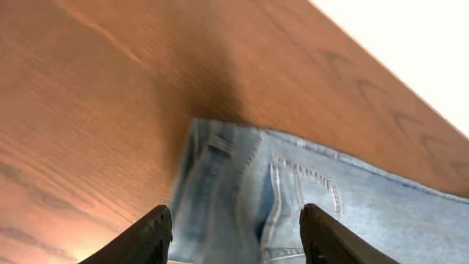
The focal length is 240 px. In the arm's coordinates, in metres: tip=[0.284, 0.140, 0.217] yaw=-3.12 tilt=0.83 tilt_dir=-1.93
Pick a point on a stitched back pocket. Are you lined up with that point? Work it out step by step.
Stitched back pocket: at (304, 193)
Where the gripper would land if lowered vertically: (165, 208)
Offset right in the picture ≈ 0.209 m
Offset up in the picture ≈ 0.024 m
Picture right, in the arm's axes = (cos(yaw), sin(yaw)) = (cos(-3.12), sin(-3.12)) = (-1.000, -0.022)
Picture up, in the arm's axes = (-sin(yaw), cos(yaw)) = (0.022, -1.000)
Move = offset right × picture right + offset up × picture up = 0.209 × (-1.000, -0.022) + 0.024 × (0.022, -1.000) = (-0.208, -0.029) m
Target = tip + move = (0.284, 0.140) + (-0.208, -0.029) = (0.076, 0.111) m
Length of the move = √((-0.208)² + (-0.029)²) = 0.210 m
Lined up (within 0.02 m)? 0.210 ≥ 0.02, so no
